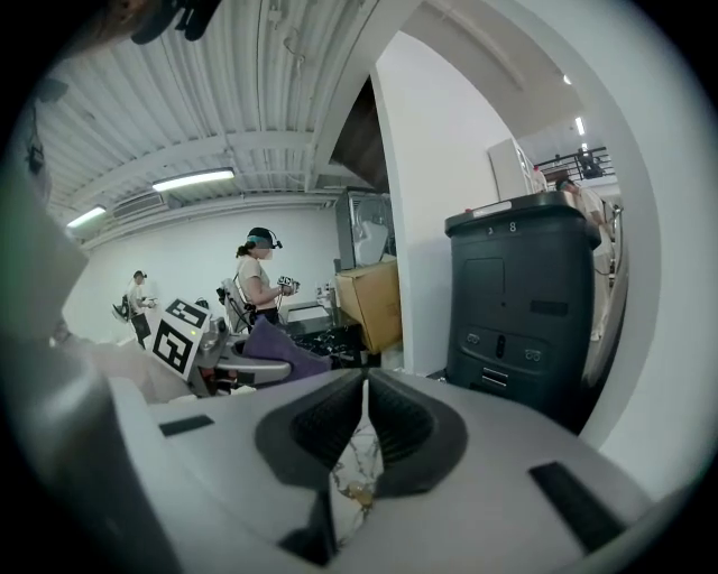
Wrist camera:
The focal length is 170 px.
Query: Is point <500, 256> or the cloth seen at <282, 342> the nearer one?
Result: the cloth seen at <282, 342>
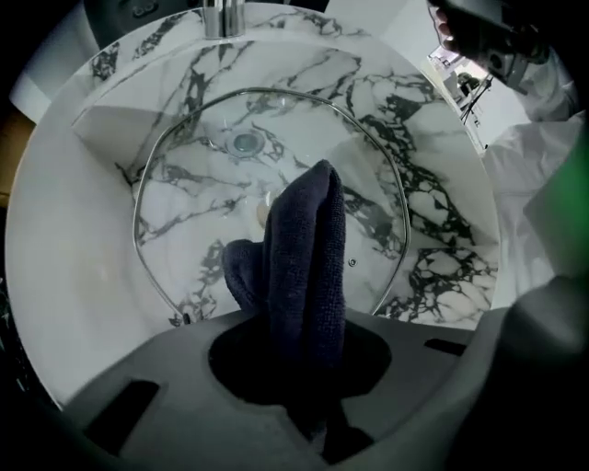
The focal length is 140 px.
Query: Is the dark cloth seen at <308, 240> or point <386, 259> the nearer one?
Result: the dark cloth seen at <308, 240>
